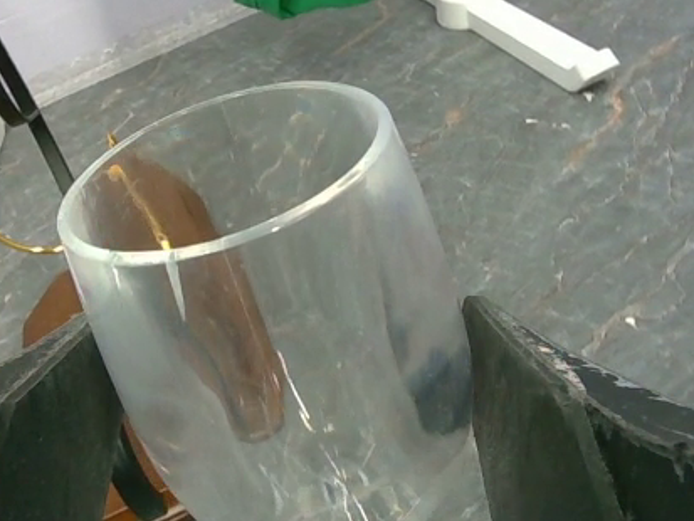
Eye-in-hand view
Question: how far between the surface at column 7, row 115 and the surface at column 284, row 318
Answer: Straight line: 30.5 cm.

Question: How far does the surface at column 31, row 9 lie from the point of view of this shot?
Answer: Close to 61.6 cm.

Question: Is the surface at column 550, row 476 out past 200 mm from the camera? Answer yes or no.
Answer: no

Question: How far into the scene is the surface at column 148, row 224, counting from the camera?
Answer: It's roughly 13.3 cm from the lens.

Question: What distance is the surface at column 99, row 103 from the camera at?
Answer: 64.3 cm, roughly.

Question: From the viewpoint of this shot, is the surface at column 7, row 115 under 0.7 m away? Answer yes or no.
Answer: yes

